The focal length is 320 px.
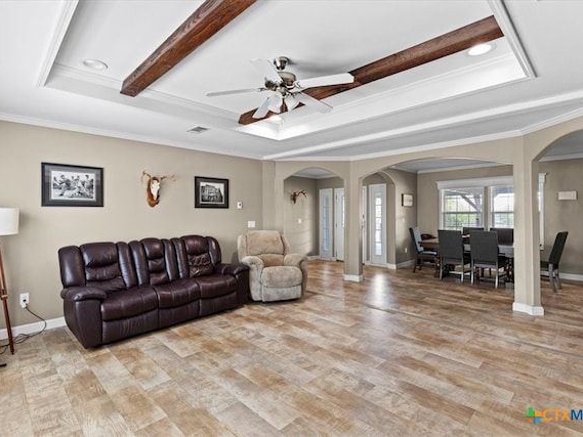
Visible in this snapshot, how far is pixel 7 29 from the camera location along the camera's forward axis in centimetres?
196

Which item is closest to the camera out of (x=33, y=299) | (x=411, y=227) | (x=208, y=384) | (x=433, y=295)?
(x=208, y=384)

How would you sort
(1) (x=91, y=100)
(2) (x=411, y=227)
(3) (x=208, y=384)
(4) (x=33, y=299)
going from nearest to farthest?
1. (3) (x=208, y=384)
2. (1) (x=91, y=100)
3. (4) (x=33, y=299)
4. (2) (x=411, y=227)

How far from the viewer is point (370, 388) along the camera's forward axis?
2487 mm

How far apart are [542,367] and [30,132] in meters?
5.73

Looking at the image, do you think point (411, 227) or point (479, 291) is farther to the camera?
point (411, 227)

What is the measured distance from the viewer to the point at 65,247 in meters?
3.67

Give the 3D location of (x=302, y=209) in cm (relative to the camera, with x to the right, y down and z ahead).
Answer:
(31, -26, 894)

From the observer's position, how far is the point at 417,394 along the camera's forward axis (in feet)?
7.90

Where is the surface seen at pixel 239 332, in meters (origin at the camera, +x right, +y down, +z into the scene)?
(-0.60, 1.30, 3.63)

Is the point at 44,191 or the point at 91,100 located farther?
the point at 44,191

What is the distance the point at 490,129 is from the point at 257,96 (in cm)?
304

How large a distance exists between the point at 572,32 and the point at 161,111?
3511mm

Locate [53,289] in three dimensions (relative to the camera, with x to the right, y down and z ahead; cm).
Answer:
(-288, 86, 380)

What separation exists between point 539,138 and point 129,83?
4.70 meters

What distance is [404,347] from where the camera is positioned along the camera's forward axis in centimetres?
323

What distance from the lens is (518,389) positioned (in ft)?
8.15

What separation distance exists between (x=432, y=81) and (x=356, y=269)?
12.9 ft

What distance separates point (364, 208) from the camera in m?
8.42

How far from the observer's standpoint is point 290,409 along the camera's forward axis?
2.22m

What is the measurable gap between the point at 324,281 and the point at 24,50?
17.6ft

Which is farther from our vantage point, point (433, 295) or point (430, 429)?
point (433, 295)

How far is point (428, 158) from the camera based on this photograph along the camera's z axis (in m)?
5.20
